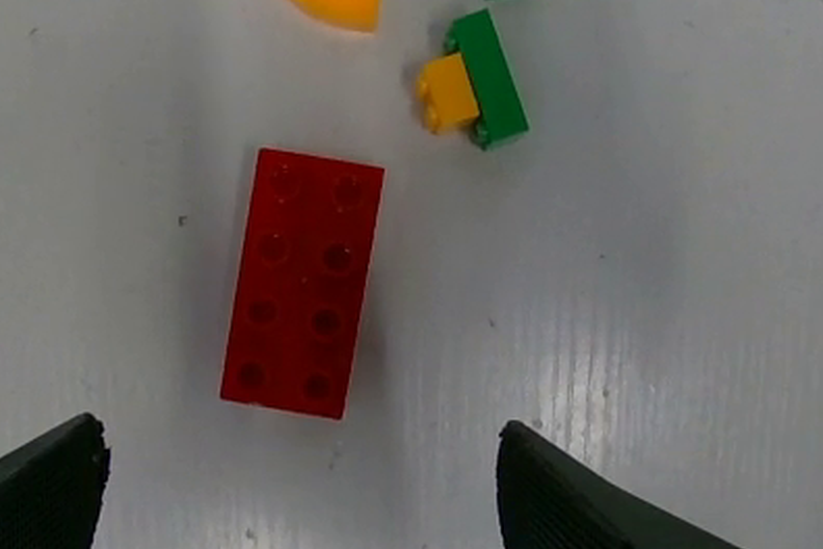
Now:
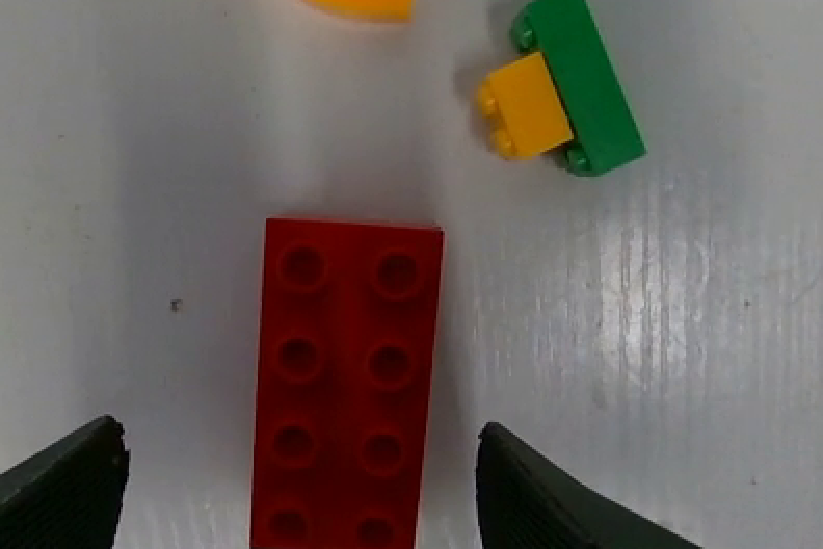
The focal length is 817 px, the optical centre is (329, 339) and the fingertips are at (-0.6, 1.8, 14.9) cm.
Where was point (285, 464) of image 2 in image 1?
[254, 327]
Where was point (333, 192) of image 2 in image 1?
[309, 143]
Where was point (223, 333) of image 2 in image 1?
[215, 243]
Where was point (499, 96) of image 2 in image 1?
[430, 81]
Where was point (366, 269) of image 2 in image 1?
[327, 189]
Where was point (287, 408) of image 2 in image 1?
[260, 285]
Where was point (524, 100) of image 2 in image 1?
[447, 84]
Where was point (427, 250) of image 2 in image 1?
[371, 180]
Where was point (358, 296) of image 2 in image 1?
[319, 207]
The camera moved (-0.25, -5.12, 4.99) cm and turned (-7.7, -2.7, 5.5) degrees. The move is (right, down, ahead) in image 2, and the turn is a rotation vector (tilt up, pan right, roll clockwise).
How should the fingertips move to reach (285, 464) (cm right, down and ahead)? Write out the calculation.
Same point in image 1: (254, 327)
Lens distortion: small
Corrected for the turn = (254, 327) rotated by (7.7, 2.7, -5.5) degrees = (286, 222)
Parallax in y = 222 - 464 = -242 px
Pixels from centre = 222 - 339 = -117 px
Depth = (focal length · move down - pixels from centre · move ahead) / parallax = (817 · (-5.12) - (-117) · 4.99) / (-242) = (-4183.04 - (-583.83)) / (-242) = -3599.21 / (-242) = 14.9 cm
Right of the camera = (x - centre x) · depth / focal length = (285 - 329) · 14.9 / 817 = -0.8 cm
Down from the camera = (y - centre y) · depth / focal length = (464 - 339) · 14.9 / 817 = 2.3 cm
Offset = (right, down, depth) - fingertips = (-0.8, 2.3, 14.9) - (-0.6, 1.8, 14.9) = (-0.2, 0.5, 0.0) cm
Between the fingers? yes
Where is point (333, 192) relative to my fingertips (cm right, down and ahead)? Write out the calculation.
Same point in image 1: (309, 143)
Lens distortion: small
Corrected for the turn = (309, 143) rotated by (7.7, 2.7, -5.5) degrees = (323, 24)
Parallax in y = 24 - 192 = -168 px
Pixels from centre = 24 - 339 = -315 px
Depth = (focal length · move down - pixels from centre · move ahead) / parallax = (817 · (-5.12) - (-315) · 4.99) / (-168) = (-4183.04 - (-1571.85)) / (-168) = -2611.19 / (-168) = 15.5 cm
Right of the camera = (x - centre x) · depth / focal length = (333 - 329) · 15.5 / 817 = 0.1 cm
Down from the camera = (y - centre y) · depth / focal length = (192 - 339) · 15.5 / 817 = -2.8 cm
Offset = (right, down, depth) - fingertips = (0.1, -2.8, 15.5) - (-0.6, 1.8, 14.9) = (0.7, -4.6, 0.6) cm
Between the fingers? no
